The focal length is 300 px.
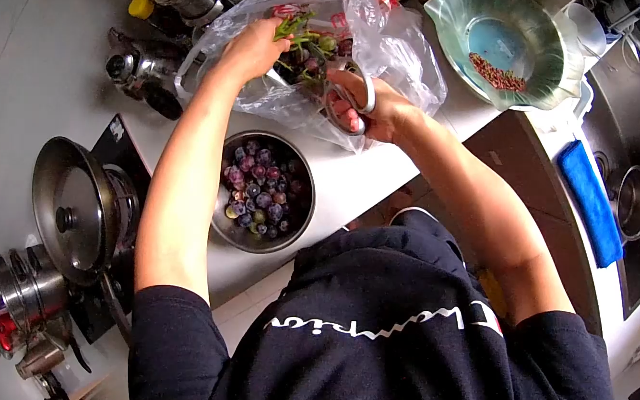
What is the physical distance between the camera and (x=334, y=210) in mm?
503

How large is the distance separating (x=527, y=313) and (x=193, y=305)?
28.5cm

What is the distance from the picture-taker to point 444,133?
28.7 centimetres

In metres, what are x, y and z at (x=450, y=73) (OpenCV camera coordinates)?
(0.225, -0.218, 0.441)

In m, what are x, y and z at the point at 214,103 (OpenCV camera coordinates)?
(-0.101, -0.095, 0.264)

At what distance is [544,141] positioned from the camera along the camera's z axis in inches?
16.72

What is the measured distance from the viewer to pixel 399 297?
268mm

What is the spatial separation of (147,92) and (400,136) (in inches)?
17.31

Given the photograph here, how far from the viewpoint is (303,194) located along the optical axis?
468 millimetres

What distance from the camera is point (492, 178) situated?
26.6cm

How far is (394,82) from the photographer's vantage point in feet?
1.142

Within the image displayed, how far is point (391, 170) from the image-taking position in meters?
0.491

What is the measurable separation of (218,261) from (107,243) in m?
0.224

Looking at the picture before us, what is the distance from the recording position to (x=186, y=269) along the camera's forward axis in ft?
0.748

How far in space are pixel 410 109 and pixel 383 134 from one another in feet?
0.146

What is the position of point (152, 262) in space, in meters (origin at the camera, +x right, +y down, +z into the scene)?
(-0.137, 0.050, 0.212)

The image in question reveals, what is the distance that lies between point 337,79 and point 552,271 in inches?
12.24
